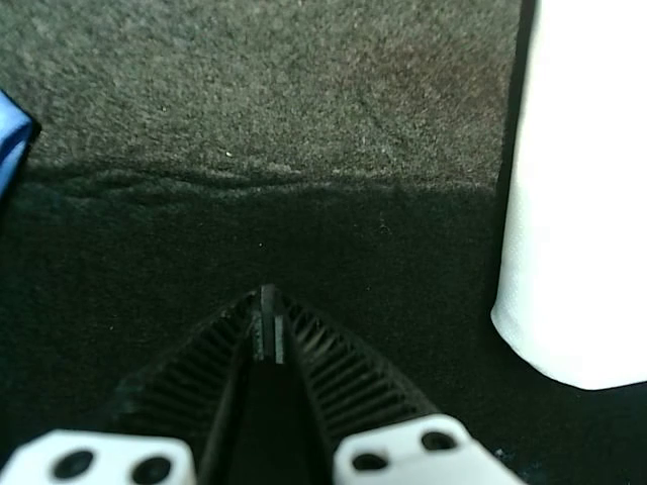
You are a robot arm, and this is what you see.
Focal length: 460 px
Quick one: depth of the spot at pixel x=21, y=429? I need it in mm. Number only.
179
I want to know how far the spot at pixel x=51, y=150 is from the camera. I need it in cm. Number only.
14.7
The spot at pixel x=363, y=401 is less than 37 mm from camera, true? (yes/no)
no
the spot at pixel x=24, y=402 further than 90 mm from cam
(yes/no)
yes
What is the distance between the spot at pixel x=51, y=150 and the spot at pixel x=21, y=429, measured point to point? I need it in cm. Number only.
11.2
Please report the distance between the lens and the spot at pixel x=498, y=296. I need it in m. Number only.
0.162
